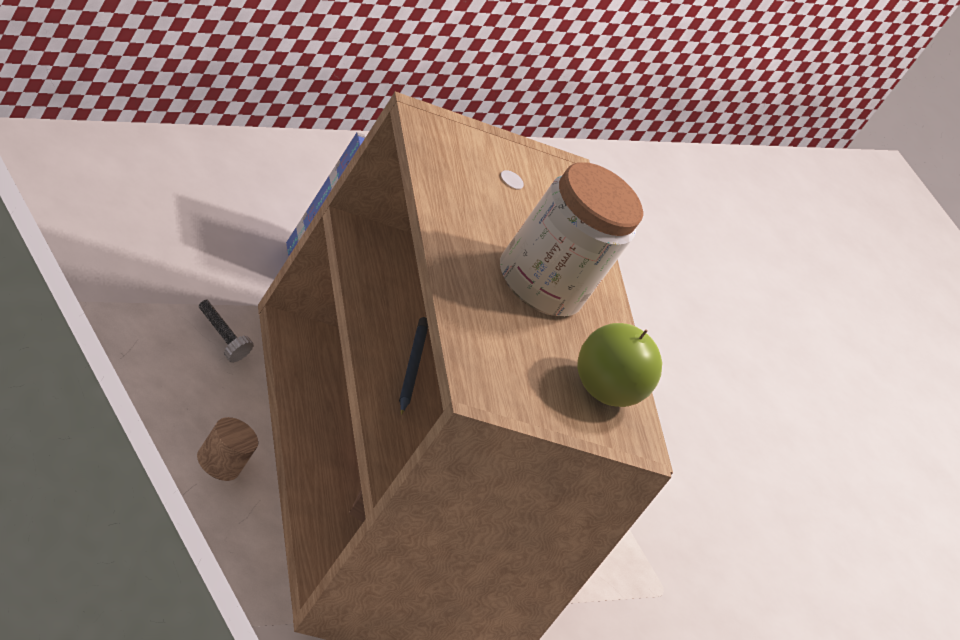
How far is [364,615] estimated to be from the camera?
2294 mm

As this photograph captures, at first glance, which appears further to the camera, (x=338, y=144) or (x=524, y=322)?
(x=338, y=144)

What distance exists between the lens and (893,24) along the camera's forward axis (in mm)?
3435

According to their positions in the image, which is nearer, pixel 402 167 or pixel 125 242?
pixel 402 167

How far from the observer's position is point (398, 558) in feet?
7.378

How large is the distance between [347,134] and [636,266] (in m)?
0.371

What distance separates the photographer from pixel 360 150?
2.471 m

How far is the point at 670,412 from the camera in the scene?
9.283 ft

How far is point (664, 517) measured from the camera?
8.825 feet

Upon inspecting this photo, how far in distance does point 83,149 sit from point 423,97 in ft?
1.776

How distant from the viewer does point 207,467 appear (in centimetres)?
238.2

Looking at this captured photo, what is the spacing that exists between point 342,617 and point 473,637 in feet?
0.407

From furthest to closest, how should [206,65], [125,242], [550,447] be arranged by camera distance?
[206,65] > [125,242] > [550,447]

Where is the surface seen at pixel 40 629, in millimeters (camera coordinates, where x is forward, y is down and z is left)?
(2068, 244, 346)

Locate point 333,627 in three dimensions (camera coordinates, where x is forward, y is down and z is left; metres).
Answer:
(2.300, 0.269, 0.128)

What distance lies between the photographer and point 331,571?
2.262 meters

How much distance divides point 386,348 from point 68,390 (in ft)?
1.408

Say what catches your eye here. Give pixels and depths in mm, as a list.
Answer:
- pen [413,364]: 2377 mm
- jar [571,239]: 2248 mm
